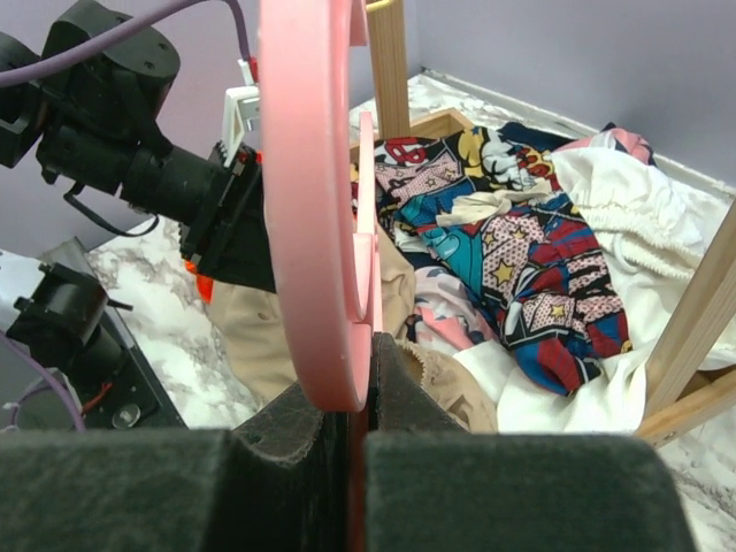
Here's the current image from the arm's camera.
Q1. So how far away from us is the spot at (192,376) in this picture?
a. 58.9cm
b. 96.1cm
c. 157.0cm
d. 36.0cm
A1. a

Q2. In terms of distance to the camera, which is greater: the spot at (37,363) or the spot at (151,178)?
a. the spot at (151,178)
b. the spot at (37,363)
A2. b

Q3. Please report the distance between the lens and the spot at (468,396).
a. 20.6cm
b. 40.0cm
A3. b

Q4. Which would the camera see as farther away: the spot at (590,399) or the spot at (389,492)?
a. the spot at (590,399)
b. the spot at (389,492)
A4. a

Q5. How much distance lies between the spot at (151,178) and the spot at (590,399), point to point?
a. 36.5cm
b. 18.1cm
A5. a

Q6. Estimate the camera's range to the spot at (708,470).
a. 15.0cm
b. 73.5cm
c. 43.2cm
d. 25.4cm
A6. c

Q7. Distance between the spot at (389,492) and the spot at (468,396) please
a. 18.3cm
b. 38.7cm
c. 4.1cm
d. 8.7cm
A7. b

